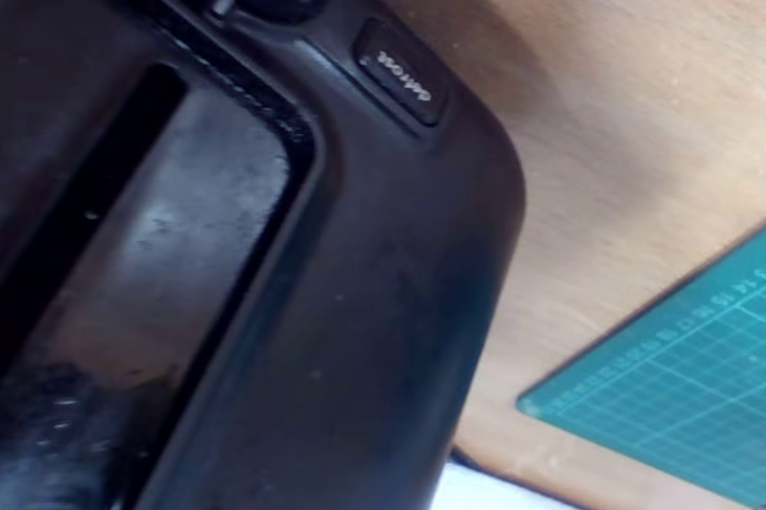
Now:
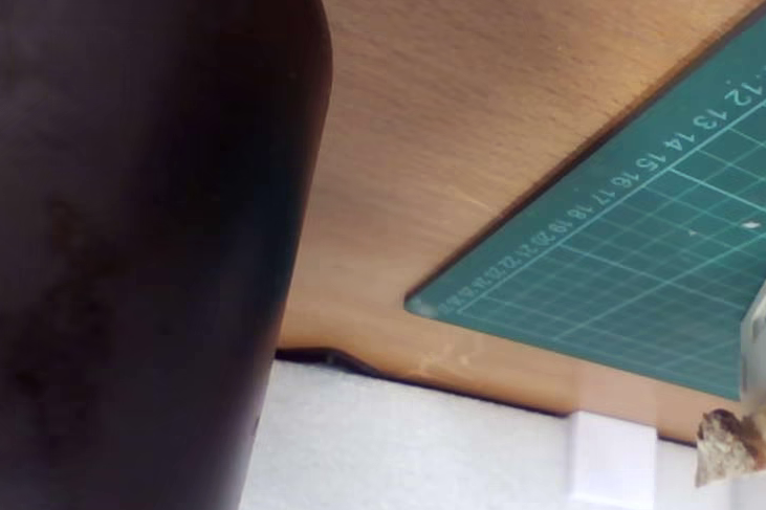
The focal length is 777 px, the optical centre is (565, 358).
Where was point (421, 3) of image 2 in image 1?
[576, 184]
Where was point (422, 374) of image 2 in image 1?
[516, 473]
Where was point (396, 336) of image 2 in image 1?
[501, 433]
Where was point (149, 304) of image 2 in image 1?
[437, 331]
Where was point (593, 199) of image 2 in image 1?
[677, 325]
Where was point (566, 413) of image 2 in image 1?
out of view
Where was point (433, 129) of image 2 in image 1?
[567, 265]
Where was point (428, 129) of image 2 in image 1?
[563, 265]
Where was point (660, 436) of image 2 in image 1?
out of view
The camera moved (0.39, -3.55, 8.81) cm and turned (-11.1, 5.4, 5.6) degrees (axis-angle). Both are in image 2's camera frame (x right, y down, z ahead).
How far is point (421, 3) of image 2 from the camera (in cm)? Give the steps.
In image 1: (576, 184)
Lens distortion: small
Without the rotation = (576, 184) rotated by (11.1, -5.4, -5.6) degrees = (475, 19)
Shift in x = 475 - 421 = 54 px
Pixels from centre = 475 - 565 = -90 px
Depth = (focal length * move right - pixels from centre * move ahead) / shift = (777 * 0.39 - (-90) * 8.81) / 54 = (303.03 - (-792.9)) / 54 = 1095.93 / 54 = 20.3 cm
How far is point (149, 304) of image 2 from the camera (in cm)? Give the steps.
In image 1: (437, 331)
Lens distortion: small
Without the rotation = (437, 331) rotated by (11.1, -5.4, -5.6) degrees = (346, 192)
Shift in x = 346 - 149 = 197 px
Pixels from centre = 346 - 565 = -219 px
Depth = (focal length * move right - pixels from centre * move ahead) / shift = (777 * 0.39 - (-219) * 8.81) / 197 = (303.03 - (-1929.39)) / 197 = 2232.42 / 197 = 11.3 cm
